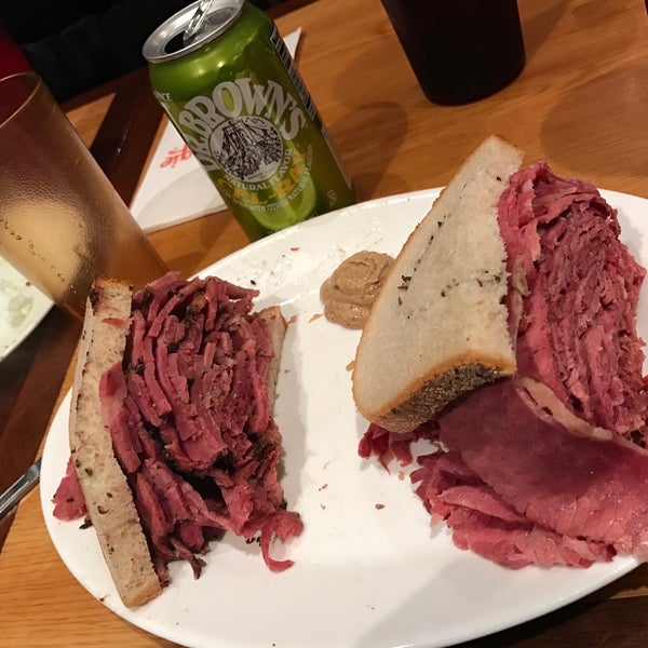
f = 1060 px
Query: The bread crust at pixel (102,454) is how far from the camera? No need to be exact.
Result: It's roughly 41 cm from the lens.
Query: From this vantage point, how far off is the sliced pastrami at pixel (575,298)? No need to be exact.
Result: Somewhere near 37 cm.
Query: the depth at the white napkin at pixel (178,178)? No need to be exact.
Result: Roughly 63 cm from the viewpoint.
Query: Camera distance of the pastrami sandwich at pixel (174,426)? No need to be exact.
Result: Approximately 42 cm.
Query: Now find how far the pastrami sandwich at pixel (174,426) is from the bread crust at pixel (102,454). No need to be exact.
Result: I'd say 3 cm.
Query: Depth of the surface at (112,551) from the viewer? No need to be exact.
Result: Its depth is about 40 cm.
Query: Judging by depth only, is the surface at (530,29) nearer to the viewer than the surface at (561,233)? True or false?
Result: False.
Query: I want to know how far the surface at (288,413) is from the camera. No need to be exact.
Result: Depth: 45 cm.
